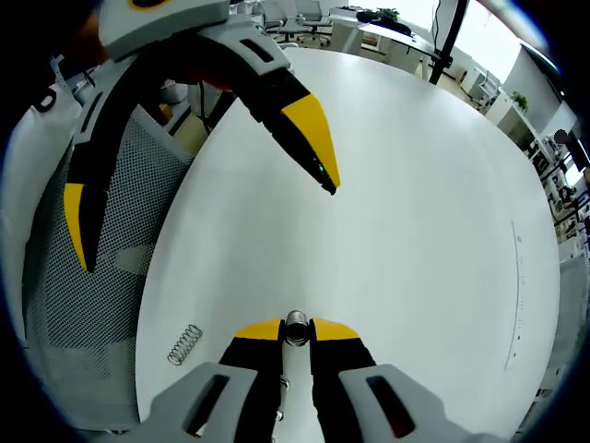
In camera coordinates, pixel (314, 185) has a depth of 8.3in.
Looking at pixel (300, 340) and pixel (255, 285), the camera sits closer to pixel (300, 340).
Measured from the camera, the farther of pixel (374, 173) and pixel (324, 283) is pixel (374, 173).
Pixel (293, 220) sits 7.7in from the camera.
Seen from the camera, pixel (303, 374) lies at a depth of 5.6in.
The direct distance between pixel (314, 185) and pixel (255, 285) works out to 4.8in.
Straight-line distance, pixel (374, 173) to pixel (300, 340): 7.9in.
